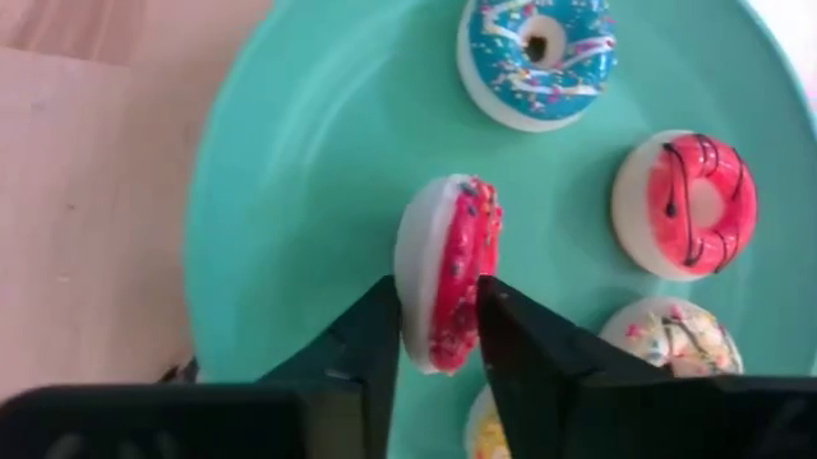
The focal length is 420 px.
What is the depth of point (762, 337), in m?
0.146
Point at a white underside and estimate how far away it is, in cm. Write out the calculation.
Location: (411, 276)
Edge pixels: (408, 354), (438, 178)
Span in pixels = √((438 − 408)² + (354 − 178)²) = 179 px
True span ≈ 4.3 cm
Distance from the camera = focal length × true span / span in pixels = 420 × 4.3 / 179 = 10.1 cm
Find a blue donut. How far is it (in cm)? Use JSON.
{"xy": [536, 52], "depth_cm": 11.9}
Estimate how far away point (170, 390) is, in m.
0.035
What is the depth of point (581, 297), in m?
0.143
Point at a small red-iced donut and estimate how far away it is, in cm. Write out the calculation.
Location: (448, 268)
Edge pixels: (430, 372), (456, 175)
Span in pixels = √((456 − 430)² + (372 − 175)²) = 199 px
True span ≈ 4.8 cm
Distance from the camera = focal length × true span / span in pixels = 420 × 4.8 / 199 = 10.1 cm
